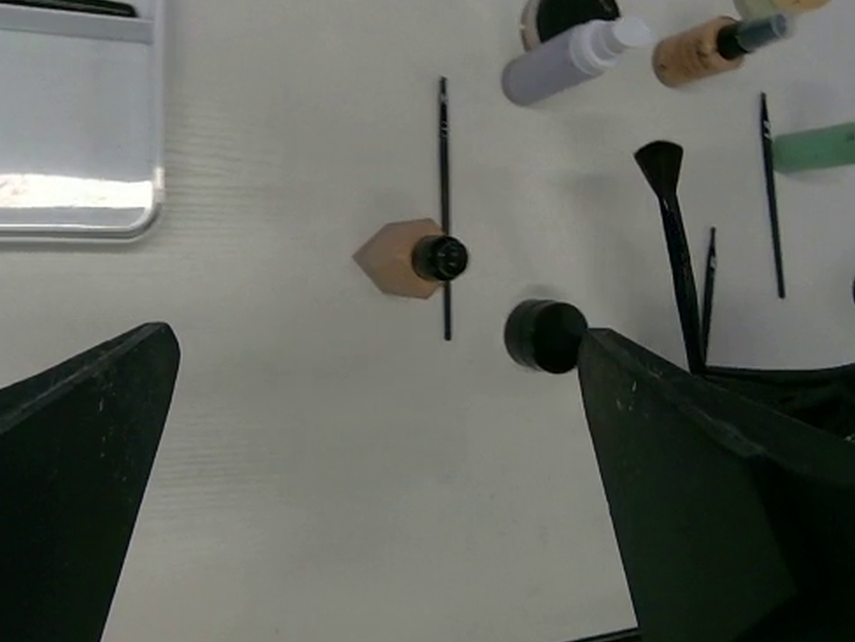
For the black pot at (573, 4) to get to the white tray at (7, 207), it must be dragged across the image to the left.
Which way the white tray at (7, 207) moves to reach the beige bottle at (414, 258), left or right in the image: right.
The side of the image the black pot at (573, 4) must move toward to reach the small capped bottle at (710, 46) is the right.
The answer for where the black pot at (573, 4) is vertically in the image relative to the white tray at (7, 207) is up.
